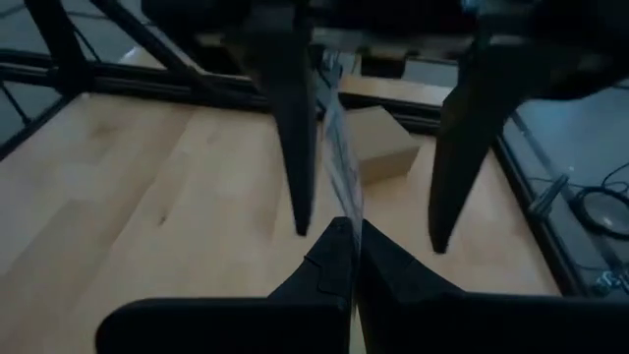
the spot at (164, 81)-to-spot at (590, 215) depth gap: 93.8 centimetres.
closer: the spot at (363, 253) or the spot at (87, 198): The spot at (363, 253).
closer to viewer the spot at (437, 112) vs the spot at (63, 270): The spot at (63, 270).
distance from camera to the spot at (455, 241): 40.6 centimetres.
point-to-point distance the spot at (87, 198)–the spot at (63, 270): 10.0 centimetres.
